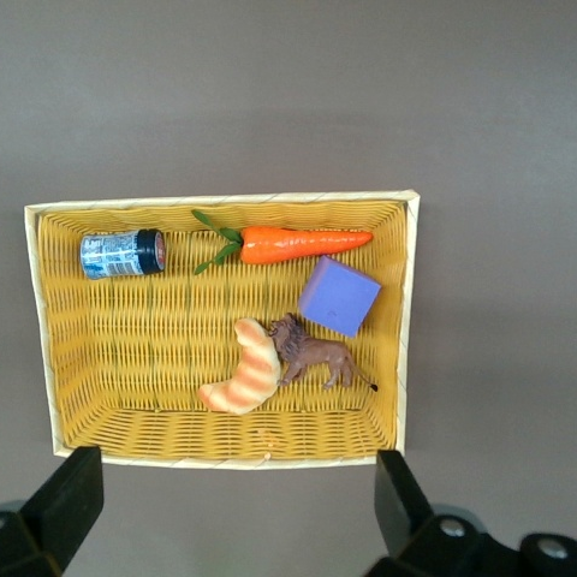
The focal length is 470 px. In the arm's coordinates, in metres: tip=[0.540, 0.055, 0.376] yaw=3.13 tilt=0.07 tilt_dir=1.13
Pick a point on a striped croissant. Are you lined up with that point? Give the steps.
Striped croissant: at (238, 396)
Spot straight below the gripper: (271, 283)
Offset right in the image ≈ -0.038 m
Offset up in the image ≈ -0.121 m
Image right, in the arm's axes = (cos(yaw), sin(yaw)) = (cos(3.13), sin(3.13)) = (-1.000, 0.012)
Image up, in the arm's axes = (-sin(yaw), cos(yaw)) = (-0.012, -1.000)
Move = offset right · image right + offset up · image up = -0.038 · (-1.000, 0.012) + (-0.121) · (-0.012, -1.000) = (0.039, 0.121) m
Goal = tip + move = (0.540, 0.055) + (0.039, 0.121) = (0.579, 0.176) m
Distance to move = √(0.039² + 0.121²) = 0.127 m
Lined up (within 0.02 m)? 0.127 ≥ 0.02, so no
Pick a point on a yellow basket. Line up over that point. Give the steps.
Yellow basket: at (131, 343)
Spot straight below the gripper: (271, 283)
Offset right in the image ≈ -0.166 m
Offset up in the image ≈ -0.070 m
Image right, in the arm's axes = (cos(yaw), sin(yaw)) = (cos(3.13), sin(3.13)) = (-1.000, 0.012)
Image up, in the arm's axes = (-sin(yaw), cos(yaw)) = (-0.012, -1.000)
Move = offset right · image right + offset up · image up = -0.166 · (-1.000, 0.012) + (-0.070) · (-0.012, -1.000) = (0.167, 0.068) m
Goal = tip + move = (0.540, 0.055) + (0.167, 0.068) = (0.707, 0.123) m
Distance to move = √(0.167² + 0.068²) = 0.180 m
Lined up to begin with (within 0.02 m)? 0.180 ≥ 0.02, so no
